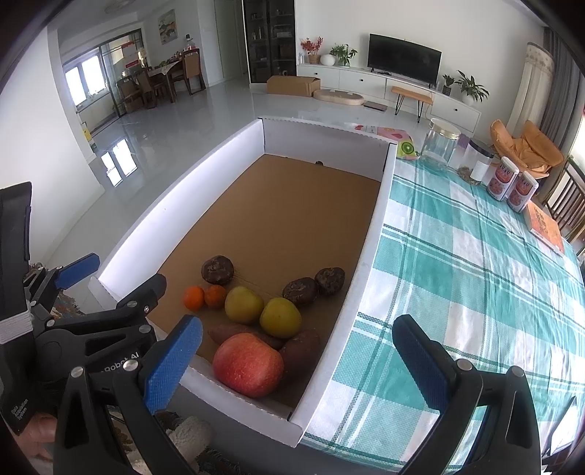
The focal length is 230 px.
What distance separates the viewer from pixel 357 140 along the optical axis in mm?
392

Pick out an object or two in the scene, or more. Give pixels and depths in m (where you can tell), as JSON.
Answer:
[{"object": "closed cardboard carton", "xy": [293, 86], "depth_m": 2.194}, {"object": "clear glass jar", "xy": [439, 144]}, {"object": "glossy white floor", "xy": [165, 146], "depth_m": 1.793}, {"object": "small wooden bench", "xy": [411, 96], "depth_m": 1.723}, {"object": "long white cabinet", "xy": [388, 90], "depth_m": 1.963}, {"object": "teal-and-white checked tablecloth", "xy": [457, 285], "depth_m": 0.300}]

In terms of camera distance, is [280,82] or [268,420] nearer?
[268,420]

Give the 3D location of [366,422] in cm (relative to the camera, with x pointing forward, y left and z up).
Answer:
(20.2, -8.5, -20.6)

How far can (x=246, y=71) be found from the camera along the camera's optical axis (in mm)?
3391

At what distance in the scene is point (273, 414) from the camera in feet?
0.460

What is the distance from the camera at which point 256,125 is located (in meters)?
0.428

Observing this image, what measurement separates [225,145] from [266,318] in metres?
0.313

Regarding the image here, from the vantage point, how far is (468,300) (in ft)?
0.929

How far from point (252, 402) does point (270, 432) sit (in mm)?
30

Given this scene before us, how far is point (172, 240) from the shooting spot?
0.334m

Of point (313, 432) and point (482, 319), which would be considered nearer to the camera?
point (313, 432)

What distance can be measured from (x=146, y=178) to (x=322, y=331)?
1.907m

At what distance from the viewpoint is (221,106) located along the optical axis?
227.6cm

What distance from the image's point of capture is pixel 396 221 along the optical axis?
1.253 feet

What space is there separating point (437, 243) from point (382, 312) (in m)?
0.182

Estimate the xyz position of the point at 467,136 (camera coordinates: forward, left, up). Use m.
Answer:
(1.833, -2.035, 1.366)

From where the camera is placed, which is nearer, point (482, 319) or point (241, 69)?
point (482, 319)
